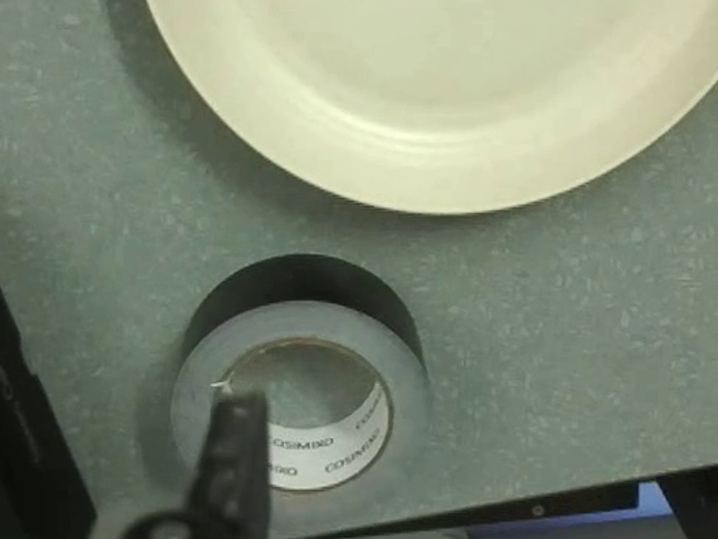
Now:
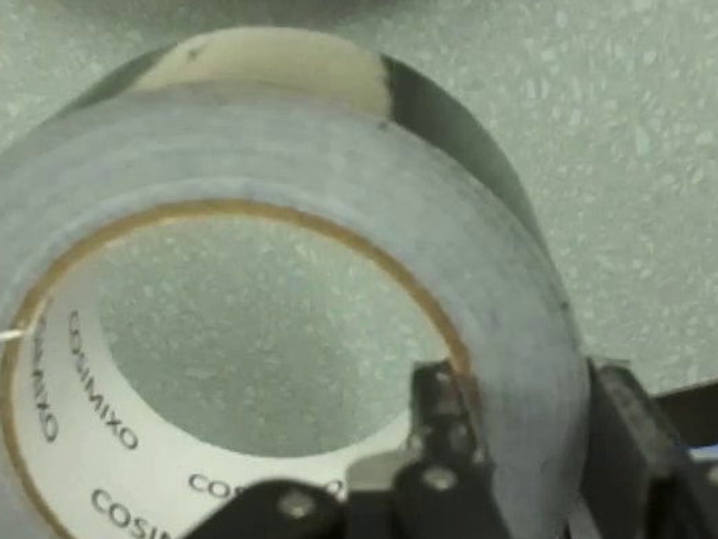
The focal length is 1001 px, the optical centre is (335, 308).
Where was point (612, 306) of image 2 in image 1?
[591, 421]
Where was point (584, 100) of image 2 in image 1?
[592, 290]
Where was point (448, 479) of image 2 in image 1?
on the gripper
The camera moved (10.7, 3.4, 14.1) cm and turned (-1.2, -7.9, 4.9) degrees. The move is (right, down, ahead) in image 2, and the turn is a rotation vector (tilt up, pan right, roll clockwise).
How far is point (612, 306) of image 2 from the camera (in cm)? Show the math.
Same point in image 1: (591, 421)
Lens distortion: small
Corrected for the turn = (591, 421) rotated by (1.2, 7.9, -4.9) degrees = (752, 375)
Disparity in x = 752 - 612 = 140 px
Pixels from centre = 752 - 335 = 417 px
Depth = (focal length × move right - pixels from centre × move ahead) / disparity = (1001 × 10.7 - 417 × 14.1) / 140 = (10710.7 - 5879.7) / 140 = 4831 / 140 = 34.5 cm
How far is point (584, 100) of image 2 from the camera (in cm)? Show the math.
Same point in image 1: (592, 290)
Lens distortion: small
Corrected for the turn = (592, 290) rotated by (1.2, 7.9, -4.9) degrees = (742, 239)
Disparity in x = 742 - 584 = 158 px
Pixels from centre = 742 - 335 = 407 px
Depth = (focal length × move right - pixels from centre × move ahead) / disparity = (1001 × 10.7 - 407 × 14.1) / 158 = (10710.7 - 5738.7) / 158 = 4972 / 158 = 31.5 cm
